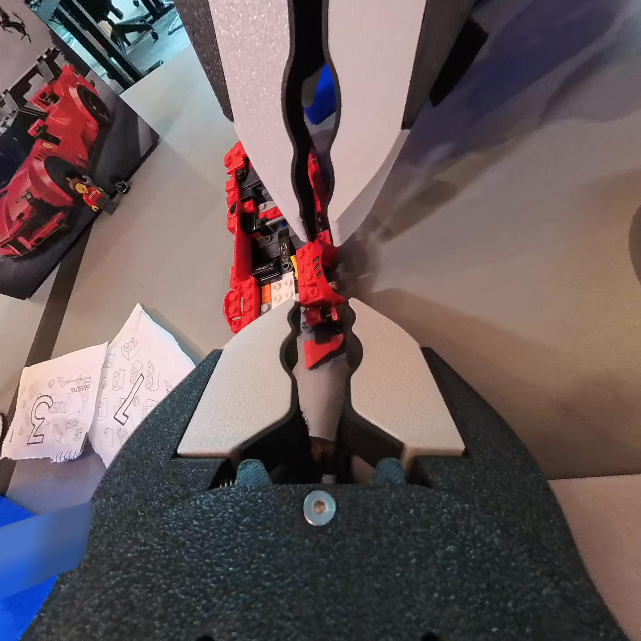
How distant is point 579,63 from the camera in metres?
0.15

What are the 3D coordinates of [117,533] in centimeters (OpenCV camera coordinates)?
(-3.8, 4.0, 5.0)

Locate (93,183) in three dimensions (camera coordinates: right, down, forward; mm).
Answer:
(-259, -157, 308)

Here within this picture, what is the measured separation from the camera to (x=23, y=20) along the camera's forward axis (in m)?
0.23

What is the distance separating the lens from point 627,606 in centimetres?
8.4

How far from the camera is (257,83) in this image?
91 millimetres

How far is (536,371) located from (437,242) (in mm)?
77

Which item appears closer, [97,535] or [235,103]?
[97,535]

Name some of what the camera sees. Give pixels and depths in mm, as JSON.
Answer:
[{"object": "partly built red lego car", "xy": [242, 263], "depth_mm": 174}, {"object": "grey table", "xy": [156, 242], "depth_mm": 260}]

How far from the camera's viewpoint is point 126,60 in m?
2.32

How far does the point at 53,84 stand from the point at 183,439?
1.250 feet

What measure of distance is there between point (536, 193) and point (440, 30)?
100 millimetres

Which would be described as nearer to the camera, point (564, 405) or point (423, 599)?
point (423, 599)

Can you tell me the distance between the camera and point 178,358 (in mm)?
188

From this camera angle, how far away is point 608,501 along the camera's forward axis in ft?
0.30

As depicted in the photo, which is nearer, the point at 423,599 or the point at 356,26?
the point at 423,599

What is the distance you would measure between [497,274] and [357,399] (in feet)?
0.34

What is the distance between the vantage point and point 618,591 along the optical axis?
85mm
